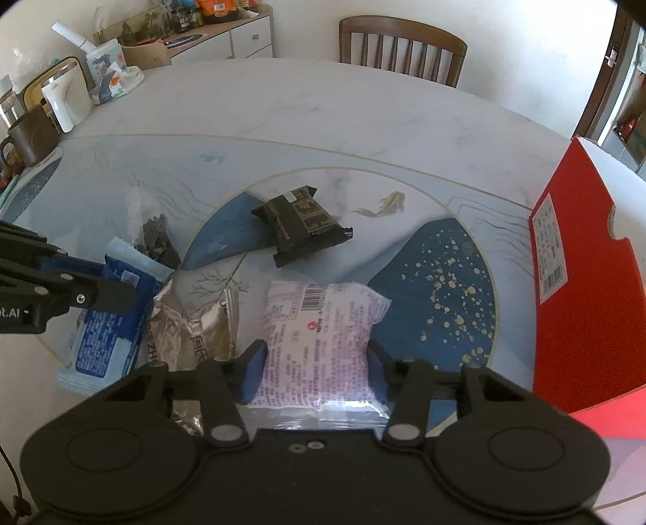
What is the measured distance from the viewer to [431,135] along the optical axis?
1.062ft

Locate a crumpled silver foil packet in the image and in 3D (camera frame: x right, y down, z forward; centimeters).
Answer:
(194, 323), at (-6.5, 2.5, 15.1)

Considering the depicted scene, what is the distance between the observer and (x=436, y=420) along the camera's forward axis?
0.520 ft

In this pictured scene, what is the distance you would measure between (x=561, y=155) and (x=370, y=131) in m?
0.331

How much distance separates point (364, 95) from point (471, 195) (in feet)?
0.753

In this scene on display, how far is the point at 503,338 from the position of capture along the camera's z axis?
188 mm

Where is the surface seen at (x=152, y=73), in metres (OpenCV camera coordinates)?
(-0.395, -0.487, 0.521)

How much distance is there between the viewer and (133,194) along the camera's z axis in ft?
0.903

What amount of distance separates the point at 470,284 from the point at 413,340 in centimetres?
7.0

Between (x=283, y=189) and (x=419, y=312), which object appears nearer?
(x=419, y=312)

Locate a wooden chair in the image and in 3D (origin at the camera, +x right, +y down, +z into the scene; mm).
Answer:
(403, 29), at (305, -860, 752)

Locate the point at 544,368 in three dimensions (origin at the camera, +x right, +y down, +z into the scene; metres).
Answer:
(0.162, 0.066, 0.161)

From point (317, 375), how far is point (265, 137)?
0.284 metres

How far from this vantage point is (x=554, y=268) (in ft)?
0.604

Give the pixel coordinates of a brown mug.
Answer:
(30, 137)

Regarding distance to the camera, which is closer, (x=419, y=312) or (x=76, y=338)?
(x=76, y=338)

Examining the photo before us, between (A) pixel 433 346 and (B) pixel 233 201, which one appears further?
(B) pixel 233 201

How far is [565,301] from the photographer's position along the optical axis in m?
0.159

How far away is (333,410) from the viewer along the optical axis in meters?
0.121

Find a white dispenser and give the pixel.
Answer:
(65,101)

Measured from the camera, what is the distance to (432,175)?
281 millimetres

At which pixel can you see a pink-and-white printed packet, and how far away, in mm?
(318, 323), 149 mm

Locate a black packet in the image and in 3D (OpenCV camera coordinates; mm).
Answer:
(300, 222), at (-10, -36, 203)
